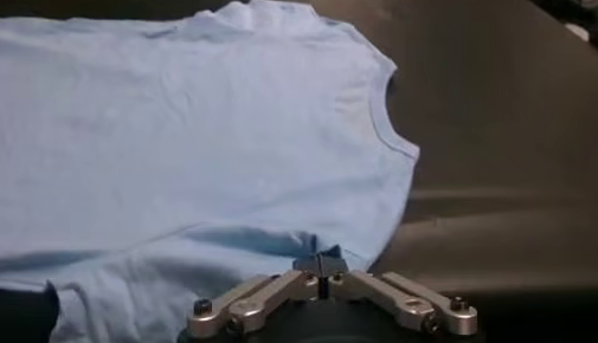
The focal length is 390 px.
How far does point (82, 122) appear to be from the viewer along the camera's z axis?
387 mm

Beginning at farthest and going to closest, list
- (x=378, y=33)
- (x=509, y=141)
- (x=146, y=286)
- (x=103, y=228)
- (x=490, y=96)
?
(x=378, y=33) > (x=490, y=96) > (x=509, y=141) > (x=103, y=228) > (x=146, y=286)

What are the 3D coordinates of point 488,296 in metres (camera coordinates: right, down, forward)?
(0.124, 0.082, 0.254)

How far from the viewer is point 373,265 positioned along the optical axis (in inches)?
10.66

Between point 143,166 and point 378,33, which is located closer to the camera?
point 143,166

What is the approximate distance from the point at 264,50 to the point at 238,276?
32.3 centimetres

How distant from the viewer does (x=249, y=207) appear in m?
0.302

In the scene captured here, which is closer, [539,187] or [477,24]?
[539,187]

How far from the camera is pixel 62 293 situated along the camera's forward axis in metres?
0.242

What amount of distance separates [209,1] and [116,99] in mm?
284

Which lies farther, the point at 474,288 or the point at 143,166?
the point at 143,166

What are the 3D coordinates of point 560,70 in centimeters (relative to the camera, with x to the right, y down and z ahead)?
(31.6, -12.2, 46.6)

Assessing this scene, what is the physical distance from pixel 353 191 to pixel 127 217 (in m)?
0.175

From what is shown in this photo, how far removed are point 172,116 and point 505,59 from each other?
0.406 metres

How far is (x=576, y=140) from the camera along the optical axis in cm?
37.0

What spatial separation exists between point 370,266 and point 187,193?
152 millimetres

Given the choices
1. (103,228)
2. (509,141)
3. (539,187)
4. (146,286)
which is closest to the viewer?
(146,286)

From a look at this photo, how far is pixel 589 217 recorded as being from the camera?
0.986 ft

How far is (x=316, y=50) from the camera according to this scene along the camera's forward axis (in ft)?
1.621

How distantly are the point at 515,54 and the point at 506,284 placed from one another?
1.156 ft

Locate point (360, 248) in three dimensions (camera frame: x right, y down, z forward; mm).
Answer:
(43, 54, 273)

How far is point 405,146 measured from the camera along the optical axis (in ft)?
1.172

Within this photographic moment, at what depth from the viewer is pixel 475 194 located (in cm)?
31.9
